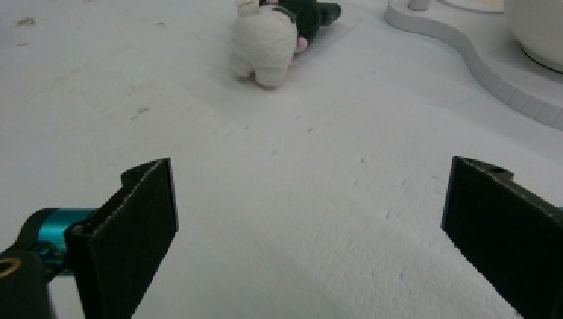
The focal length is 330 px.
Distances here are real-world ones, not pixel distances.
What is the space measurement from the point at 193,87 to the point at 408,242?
7.61 inches

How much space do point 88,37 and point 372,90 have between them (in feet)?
0.930

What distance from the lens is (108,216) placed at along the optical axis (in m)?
0.067

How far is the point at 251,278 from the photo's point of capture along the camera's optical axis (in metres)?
0.156

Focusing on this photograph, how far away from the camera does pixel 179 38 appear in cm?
32.0

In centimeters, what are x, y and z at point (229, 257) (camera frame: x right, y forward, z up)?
(-2.6, 16.4, -4.9)

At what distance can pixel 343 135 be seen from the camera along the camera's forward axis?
0.222 metres

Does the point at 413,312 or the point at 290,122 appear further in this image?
the point at 290,122

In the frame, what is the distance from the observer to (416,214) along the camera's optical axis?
7.05 inches

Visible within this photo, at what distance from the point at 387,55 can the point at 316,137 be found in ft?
0.410

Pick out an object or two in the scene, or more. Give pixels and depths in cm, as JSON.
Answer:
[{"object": "plush toy", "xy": [272, 32], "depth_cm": 22.8}]

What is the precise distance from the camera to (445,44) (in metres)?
0.304

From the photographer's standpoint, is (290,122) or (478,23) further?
(478,23)

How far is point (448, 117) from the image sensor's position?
233mm

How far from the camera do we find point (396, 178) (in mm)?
196

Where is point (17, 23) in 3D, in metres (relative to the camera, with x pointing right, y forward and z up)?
(-0.291, 0.356, 0.150)

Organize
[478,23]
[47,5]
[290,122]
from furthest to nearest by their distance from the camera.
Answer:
[47,5] > [478,23] > [290,122]
